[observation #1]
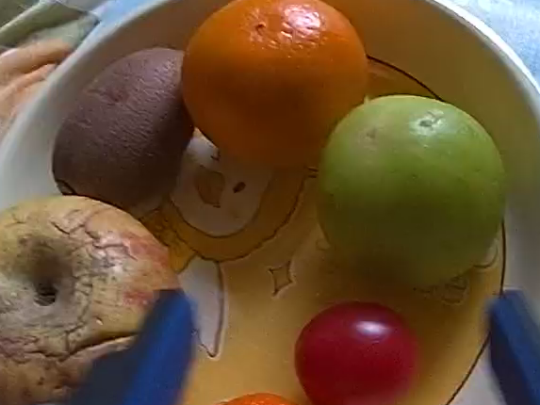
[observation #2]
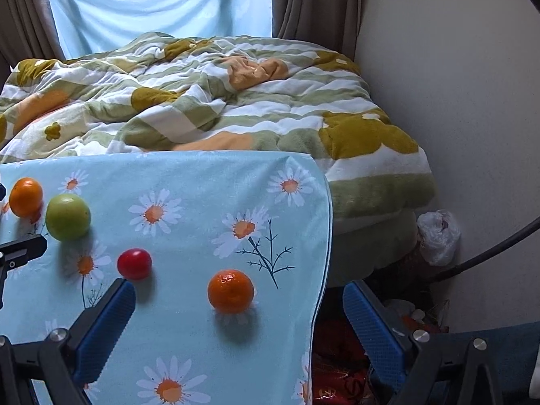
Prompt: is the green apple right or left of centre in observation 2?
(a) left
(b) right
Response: a

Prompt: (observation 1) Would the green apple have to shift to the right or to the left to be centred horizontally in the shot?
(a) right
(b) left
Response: b

